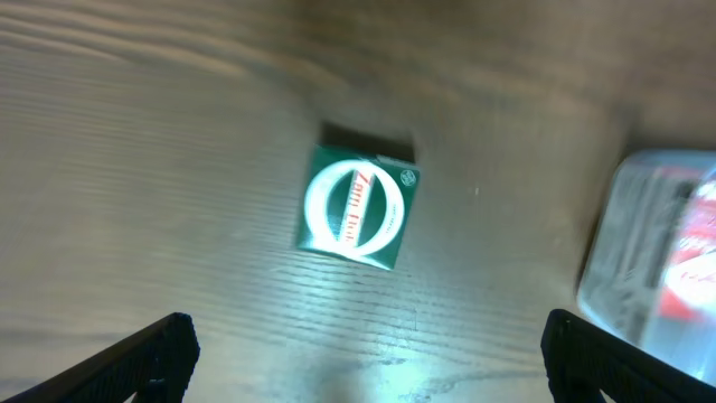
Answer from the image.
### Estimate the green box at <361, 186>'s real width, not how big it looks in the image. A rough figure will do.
Approx. 6 cm

